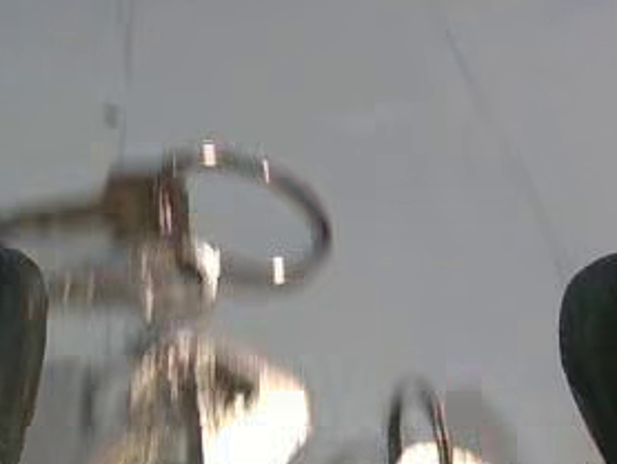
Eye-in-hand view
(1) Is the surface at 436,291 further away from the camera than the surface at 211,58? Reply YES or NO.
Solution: NO
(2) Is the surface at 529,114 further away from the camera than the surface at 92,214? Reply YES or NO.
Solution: YES
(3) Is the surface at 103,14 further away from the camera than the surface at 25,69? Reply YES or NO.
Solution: YES
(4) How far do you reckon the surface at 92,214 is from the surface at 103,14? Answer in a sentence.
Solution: distance from the surface at 92,214 to the surface at 103,14 is roughly 8.8 cm
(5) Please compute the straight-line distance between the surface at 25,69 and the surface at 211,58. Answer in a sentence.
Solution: Measured in 3D, the distance from the surface at 25,69 to the surface at 211,58 is 5.4 cm.
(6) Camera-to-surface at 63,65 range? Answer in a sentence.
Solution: In camera coordinates, the surface at 63,65 has a depth of 20.7 cm.
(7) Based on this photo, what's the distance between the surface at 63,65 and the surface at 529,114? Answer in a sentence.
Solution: The estimated distance from the surface at 529,114 to the surface at 63,65 is 14.2 cm.
